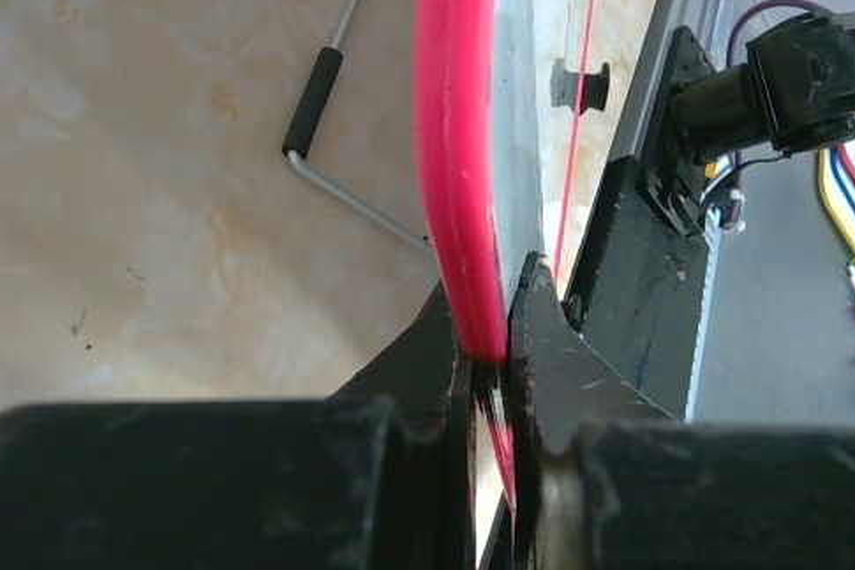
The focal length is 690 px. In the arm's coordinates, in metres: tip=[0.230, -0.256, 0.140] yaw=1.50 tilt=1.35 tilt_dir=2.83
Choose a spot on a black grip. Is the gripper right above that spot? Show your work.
Black grip: at (312, 103)
Spot straight below the gripper: (221, 348)
Offset right in the picture ≈ 0.022 m
Offset up in the picture ≈ 0.103 m
Picture right, in the arm's axes = (cos(yaw), sin(yaw)) = (cos(1.50), sin(1.50)) = (0.071, 0.997)
Picture up, in the arm's axes = (-sin(yaw), cos(yaw)) = (-0.997, 0.071)
Move = offset right · picture right + offset up · picture up = 0.022 · (0.071, 0.997) + 0.103 · (-0.997, 0.071) = (-0.101, 0.029) m
Target = tip + move = (0.230, -0.256) + (-0.101, 0.029) = (0.129, -0.227) m
Distance to move = √((-0.101)² + 0.029²) = 0.105 m
Lined up (within 0.02 m)? 0.105 ≥ 0.02, so no
